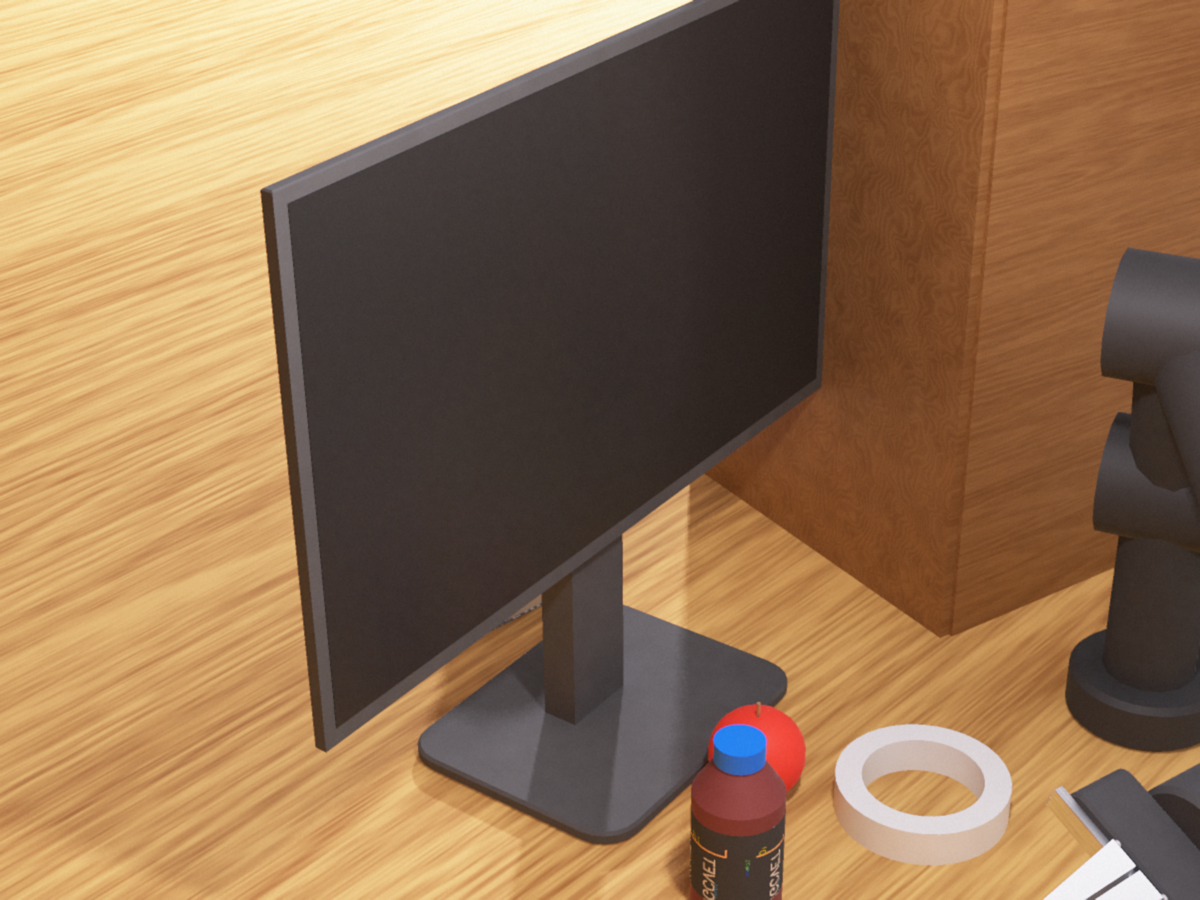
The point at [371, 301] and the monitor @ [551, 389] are 18 cm apart.
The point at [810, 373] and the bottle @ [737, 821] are 41 cm apart.
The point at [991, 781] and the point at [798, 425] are 35 cm apart.
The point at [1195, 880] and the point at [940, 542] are 44 cm apart.
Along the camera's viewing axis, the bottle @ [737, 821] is 113 cm out.
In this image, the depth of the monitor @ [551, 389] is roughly 117 cm.
